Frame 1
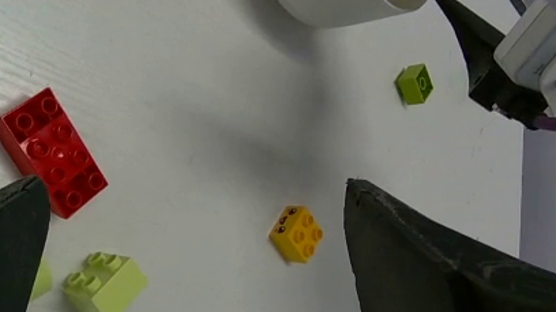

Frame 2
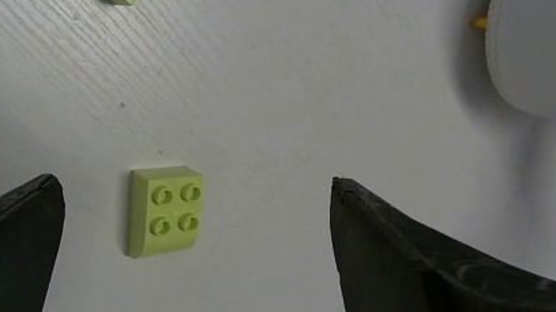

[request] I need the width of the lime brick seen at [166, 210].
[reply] 0.037 meters.
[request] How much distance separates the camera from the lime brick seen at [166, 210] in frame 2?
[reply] 0.267 meters.
